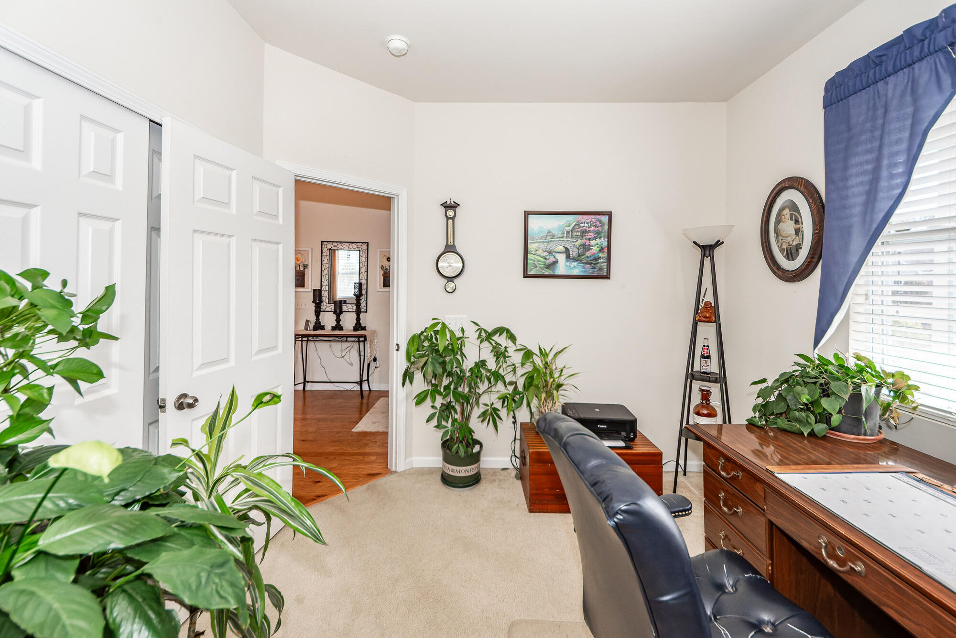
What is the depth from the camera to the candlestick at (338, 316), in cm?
407.0
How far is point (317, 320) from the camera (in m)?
3.955
